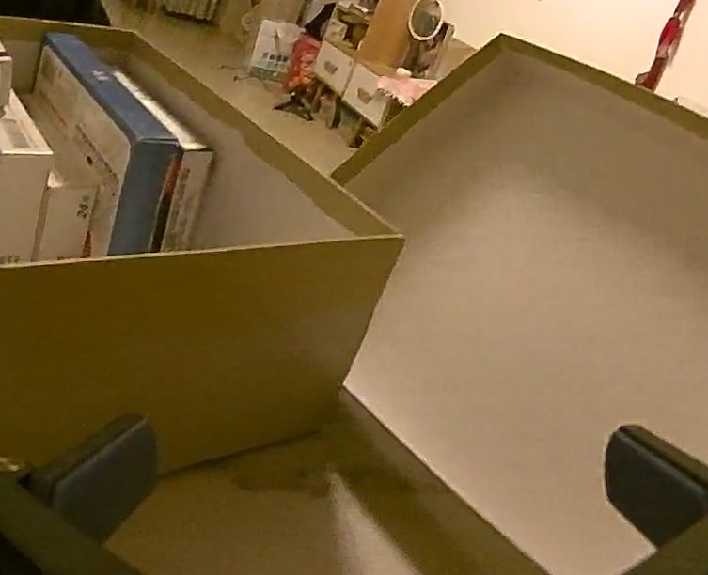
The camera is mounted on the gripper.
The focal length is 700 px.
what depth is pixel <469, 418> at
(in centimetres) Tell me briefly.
Pixel <469, 418> sits 32.1cm from the camera.
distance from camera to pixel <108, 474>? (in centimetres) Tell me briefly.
The camera sees pixel <108, 474> at a depth of 11.2cm.
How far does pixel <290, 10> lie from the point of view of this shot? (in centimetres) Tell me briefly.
From where the picture was taken, pixel <290, 10> is about 412.5cm away.
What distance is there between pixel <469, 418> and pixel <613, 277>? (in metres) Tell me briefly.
Pixel <469, 418> and pixel <613, 277> are 0.098m apart.
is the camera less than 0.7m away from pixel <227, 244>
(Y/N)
Y
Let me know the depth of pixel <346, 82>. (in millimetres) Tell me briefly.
Measured from the camera, pixel <346, 82> is 3325mm away.
